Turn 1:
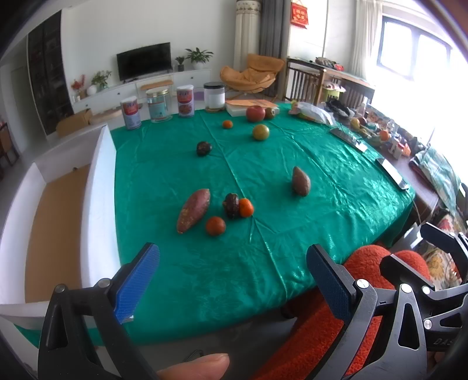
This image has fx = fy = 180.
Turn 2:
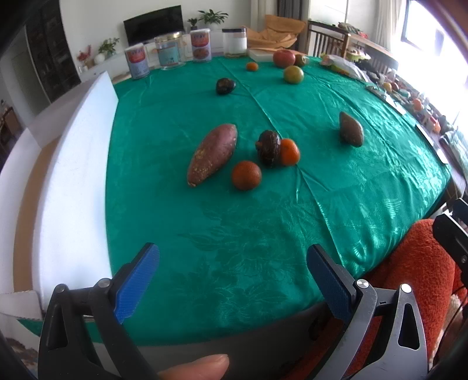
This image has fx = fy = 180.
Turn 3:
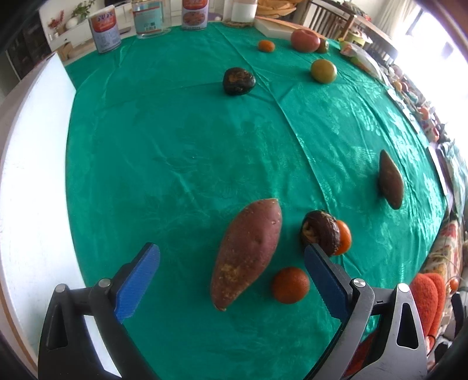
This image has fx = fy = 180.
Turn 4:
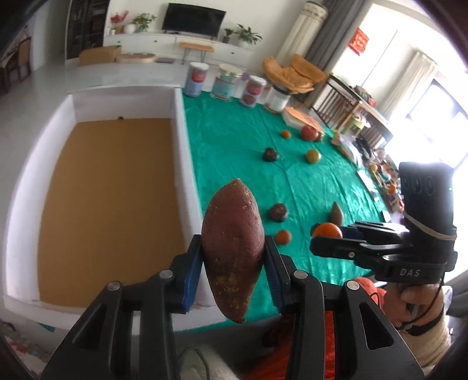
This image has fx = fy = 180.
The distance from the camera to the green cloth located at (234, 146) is 46.8 cm.
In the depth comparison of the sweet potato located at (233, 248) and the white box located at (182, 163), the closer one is the sweet potato.
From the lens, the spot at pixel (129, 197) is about 29.0 cm away.
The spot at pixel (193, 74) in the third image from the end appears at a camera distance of 40.5 cm.
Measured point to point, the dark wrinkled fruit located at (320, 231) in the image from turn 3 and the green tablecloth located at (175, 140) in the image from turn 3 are 16.1 cm apart.
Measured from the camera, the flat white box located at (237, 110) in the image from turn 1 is 62.8 cm away.
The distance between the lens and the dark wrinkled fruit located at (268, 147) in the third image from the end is 19.3 cm.
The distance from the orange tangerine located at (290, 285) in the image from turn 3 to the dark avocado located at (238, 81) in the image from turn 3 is 22.1 cm.
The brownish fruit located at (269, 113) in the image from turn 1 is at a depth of 60.6 cm.
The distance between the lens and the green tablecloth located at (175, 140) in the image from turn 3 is 17.5 cm.
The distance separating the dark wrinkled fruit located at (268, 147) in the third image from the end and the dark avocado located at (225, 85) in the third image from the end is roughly 19.9 cm.
